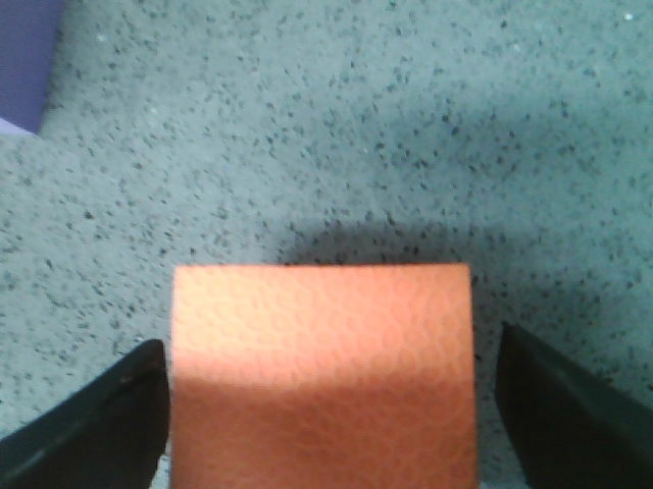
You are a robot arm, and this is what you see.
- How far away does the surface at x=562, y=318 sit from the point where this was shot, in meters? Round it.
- 0.15 m
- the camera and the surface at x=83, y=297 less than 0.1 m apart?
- no
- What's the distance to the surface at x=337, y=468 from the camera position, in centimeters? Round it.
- 9 cm
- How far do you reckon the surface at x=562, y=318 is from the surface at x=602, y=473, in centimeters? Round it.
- 8 cm
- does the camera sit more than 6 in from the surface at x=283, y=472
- no
